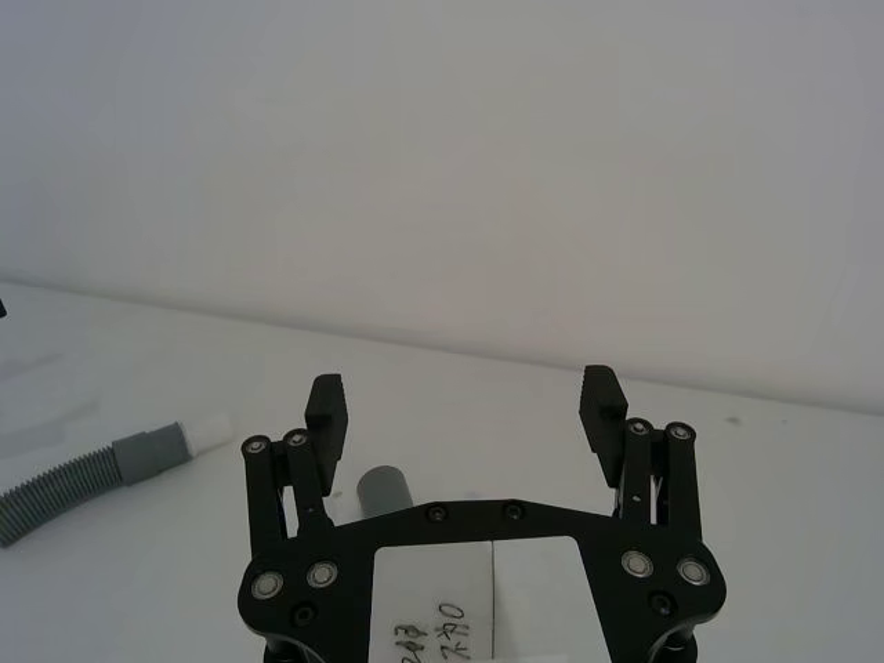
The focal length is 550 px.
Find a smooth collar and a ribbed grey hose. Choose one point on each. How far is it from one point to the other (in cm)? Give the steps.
Smooth collar: at (151, 455), depth ≈ 30.6 cm
Ribbed grey hose: at (55, 484), depth ≈ 29.0 cm
Gap in the image plane ≈ 4.5 cm
Depth gap = 30.6 - 29.0 = 1.6 cm
Distance = sqrt(gap in the image plane^2 + depth gap^2) = sqrt(4.5^2 + 1.6^2) = 4.8 cm
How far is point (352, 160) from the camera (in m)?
0.392
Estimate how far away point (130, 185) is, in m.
0.436
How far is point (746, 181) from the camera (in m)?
0.350
